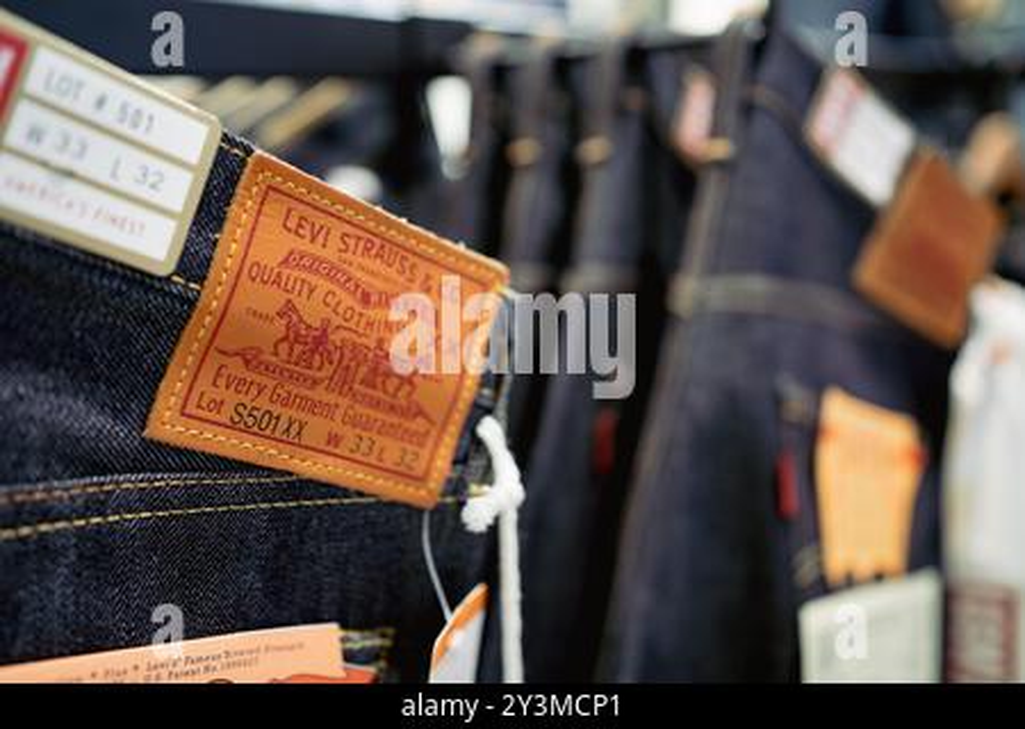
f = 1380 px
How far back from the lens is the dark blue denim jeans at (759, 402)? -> About 29.7 inches.
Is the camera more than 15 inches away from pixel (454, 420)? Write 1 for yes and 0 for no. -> 1
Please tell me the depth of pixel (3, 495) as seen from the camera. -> About 18.0 inches.
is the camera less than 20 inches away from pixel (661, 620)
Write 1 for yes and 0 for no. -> 0
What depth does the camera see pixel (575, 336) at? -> About 30.9 inches.
